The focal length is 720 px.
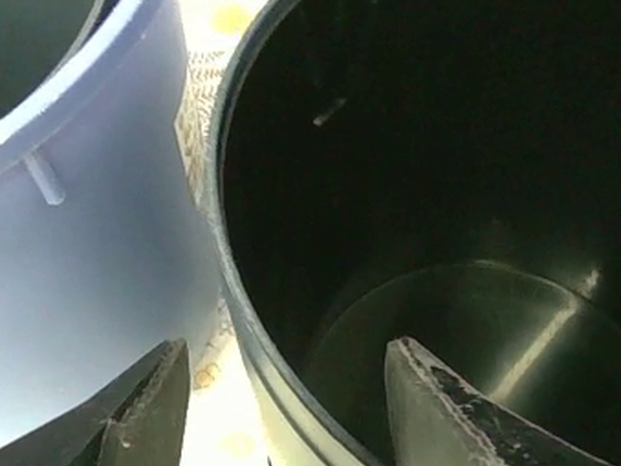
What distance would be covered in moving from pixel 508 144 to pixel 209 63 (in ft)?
0.985

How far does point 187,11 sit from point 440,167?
0.339 metres

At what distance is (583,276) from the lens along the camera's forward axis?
394 mm

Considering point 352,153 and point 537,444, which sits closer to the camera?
point 537,444

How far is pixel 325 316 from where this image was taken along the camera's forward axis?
401 mm

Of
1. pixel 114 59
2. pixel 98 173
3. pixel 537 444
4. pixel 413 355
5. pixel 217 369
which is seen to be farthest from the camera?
pixel 217 369

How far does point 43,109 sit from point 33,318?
94 mm

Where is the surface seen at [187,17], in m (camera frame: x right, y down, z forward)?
(-0.102, -0.178, 0.598)

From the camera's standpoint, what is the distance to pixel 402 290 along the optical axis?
0.419 metres

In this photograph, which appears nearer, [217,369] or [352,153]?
[352,153]

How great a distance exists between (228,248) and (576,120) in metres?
0.214

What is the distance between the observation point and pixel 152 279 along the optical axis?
28.9 cm

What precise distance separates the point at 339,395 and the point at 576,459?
31.6cm

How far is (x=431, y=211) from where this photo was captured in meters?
0.378

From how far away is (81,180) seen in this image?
0.692ft

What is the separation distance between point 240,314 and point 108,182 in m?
0.091

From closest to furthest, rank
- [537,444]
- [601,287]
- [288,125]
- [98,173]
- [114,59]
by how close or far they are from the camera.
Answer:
[537,444], [114,59], [98,173], [288,125], [601,287]

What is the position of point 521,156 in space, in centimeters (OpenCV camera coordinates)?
(9.9, -3.6, 34.3)

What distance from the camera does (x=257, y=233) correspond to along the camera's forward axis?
25.8 centimetres

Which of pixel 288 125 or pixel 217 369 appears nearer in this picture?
pixel 288 125

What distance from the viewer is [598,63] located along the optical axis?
292 millimetres

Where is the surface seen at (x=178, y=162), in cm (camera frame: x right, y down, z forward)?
(-5.0, -2.7, 27.3)

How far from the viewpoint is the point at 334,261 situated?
36.9 centimetres
